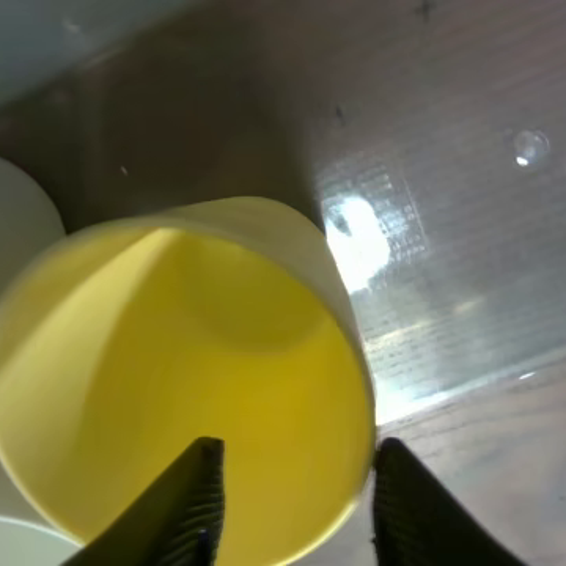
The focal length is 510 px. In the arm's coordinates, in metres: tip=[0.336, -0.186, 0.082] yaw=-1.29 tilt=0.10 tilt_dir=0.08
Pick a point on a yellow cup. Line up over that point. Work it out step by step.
Yellow cup: pixel (189, 374)
Where the gripper would land: (285, 296)
Offset right in the image ~ -0.030 m
Offset up in the image ~ -0.017 m
Image right, in the arm's axes = (cos(yaw), sin(yaw)) = (cos(-1.29), sin(-1.29)) = (0.277, -0.961)
Image up, in the arm's axes = (-sin(yaw), cos(yaw)) = (0.961, 0.277)
Move = offset right * image right + offset up * image up = -0.030 * (0.277, -0.961) + (-0.017) * (0.961, 0.277) = (-0.025, 0.024) m
Target = tip + move = (0.336, -0.186) + (-0.025, 0.024) = (0.311, -0.162) m
Length of the move = sqrt((-0.025)**2 + 0.024**2) = 0.035 m
Already lined up (within 0.02 m)? 0.035 >= 0.02, so no
